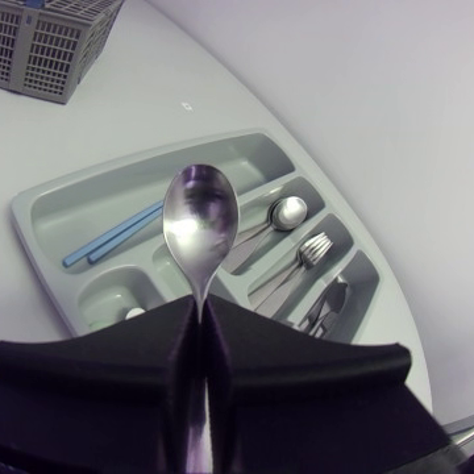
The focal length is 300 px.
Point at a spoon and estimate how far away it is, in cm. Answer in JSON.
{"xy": [199, 202], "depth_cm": 10.7}
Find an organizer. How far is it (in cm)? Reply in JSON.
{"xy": [71, 208], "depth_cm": 24.8}
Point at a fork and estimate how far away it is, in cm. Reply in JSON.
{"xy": [266, 298], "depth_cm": 30.7}
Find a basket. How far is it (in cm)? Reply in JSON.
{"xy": [41, 37], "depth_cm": 25.0}
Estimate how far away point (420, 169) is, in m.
0.470
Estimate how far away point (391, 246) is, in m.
0.552
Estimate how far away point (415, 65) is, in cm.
40.8
